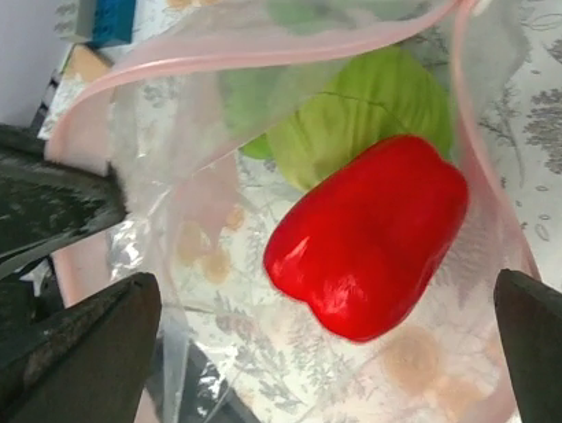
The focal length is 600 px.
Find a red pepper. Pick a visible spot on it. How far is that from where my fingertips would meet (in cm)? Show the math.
Where the fingertips would meet: pixel (325, 283), depth ~ 14.9 cm
Red pepper: pixel (358, 245), depth ~ 23.6 cm
Forward = object depth - fingertip depth = 23.6 - 14.9 = 8.7 cm
Right of the fingertips ~ 1.2 cm
Down from the fingertips ~ -0.4 cm
Total distance = sqrt(forward**2 + right**2 + down**2) = sqrt(8.7**2 + 1.2**2 + (-0.4)**2) = 8.8 cm
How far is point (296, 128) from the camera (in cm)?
30.0
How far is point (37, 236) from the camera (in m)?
0.157
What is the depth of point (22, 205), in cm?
15.0
